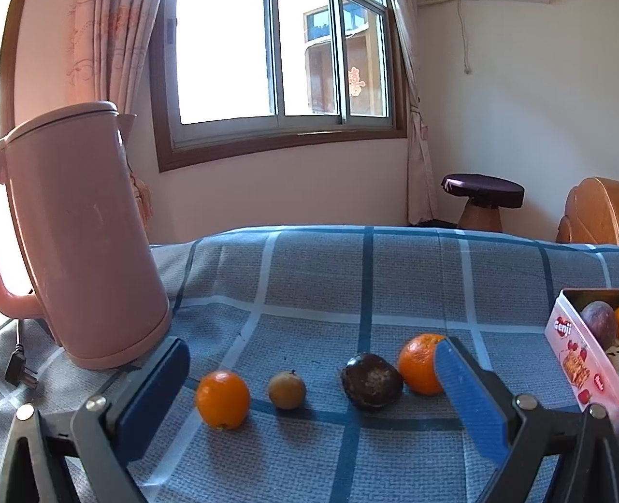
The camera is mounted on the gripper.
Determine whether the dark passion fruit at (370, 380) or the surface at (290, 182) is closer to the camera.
Closer: the dark passion fruit at (370, 380)
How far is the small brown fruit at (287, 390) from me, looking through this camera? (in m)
Roughly 0.180 m from the viewpoint.
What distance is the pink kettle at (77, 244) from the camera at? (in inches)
Looks like 7.3 in.
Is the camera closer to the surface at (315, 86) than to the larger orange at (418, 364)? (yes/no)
no
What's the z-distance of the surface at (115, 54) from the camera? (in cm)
About 56.7 cm from the camera.
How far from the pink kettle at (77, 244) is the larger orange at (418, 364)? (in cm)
Approximately 27.4 cm.
